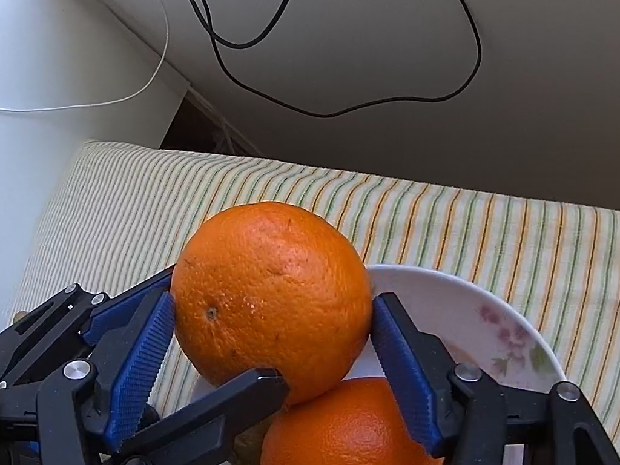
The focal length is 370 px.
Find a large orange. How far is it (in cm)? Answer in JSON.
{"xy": [267, 285], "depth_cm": 9.8}
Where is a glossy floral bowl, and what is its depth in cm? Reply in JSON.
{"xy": [479, 329], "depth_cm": 11.5}
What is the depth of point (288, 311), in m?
0.096
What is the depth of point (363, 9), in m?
0.291
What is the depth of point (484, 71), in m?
0.297
